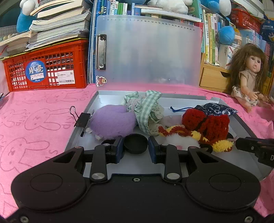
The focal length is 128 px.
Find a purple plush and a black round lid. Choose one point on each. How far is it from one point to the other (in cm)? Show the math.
Purple plush: at (113, 122), depth ≈ 17.7 cm
Black round lid: at (136, 143), depth ≈ 16.2 cm
Difference across the image ≈ 4.1 cm
Depth difference = 17.7 - 16.2 = 1.5 cm
Straight-line distance = √(difference across the image² + depth difference²) = √(4.1² + 1.5²) = 4.4 cm
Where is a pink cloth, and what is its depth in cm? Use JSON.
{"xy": [34, 120], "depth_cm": 20.7}
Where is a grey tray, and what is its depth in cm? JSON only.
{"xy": [77, 133], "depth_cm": 16.0}
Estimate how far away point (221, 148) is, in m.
0.136
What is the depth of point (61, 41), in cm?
26.9
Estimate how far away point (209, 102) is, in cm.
27.6
